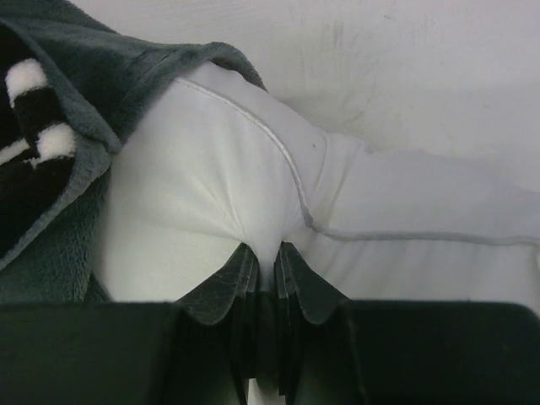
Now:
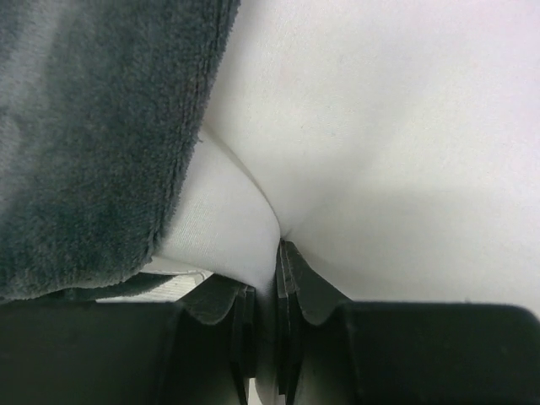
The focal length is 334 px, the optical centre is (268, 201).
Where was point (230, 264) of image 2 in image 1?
moved
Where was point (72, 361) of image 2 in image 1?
on the gripper
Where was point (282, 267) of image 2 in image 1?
on the gripper
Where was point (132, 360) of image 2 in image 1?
on the gripper
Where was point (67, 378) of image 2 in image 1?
on the gripper
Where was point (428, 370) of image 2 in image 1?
on the gripper
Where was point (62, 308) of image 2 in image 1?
on the gripper
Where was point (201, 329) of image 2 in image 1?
on the gripper
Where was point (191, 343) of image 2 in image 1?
on the gripper
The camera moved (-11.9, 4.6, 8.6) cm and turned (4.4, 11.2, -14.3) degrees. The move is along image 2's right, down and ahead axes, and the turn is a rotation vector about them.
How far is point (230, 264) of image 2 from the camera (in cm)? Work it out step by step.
Match in image 1: it moved, so can't triangulate
Depth by eye ≈ 11.0 cm
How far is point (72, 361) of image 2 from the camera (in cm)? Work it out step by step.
Match in image 1: it moves with the camera, so can't triangulate
Depth by eye ≈ 3.0 cm
